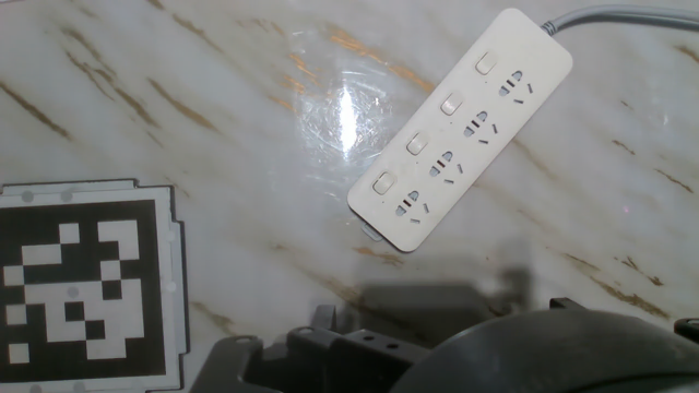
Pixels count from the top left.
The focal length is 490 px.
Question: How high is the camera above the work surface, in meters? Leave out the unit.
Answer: 0.426

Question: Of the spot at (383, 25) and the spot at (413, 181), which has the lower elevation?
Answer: spot at (383, 25)

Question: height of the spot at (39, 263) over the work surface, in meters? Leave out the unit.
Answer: 0.000

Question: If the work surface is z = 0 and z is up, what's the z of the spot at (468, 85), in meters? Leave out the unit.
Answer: 0.028

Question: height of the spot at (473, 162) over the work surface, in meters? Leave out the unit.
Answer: 0.028

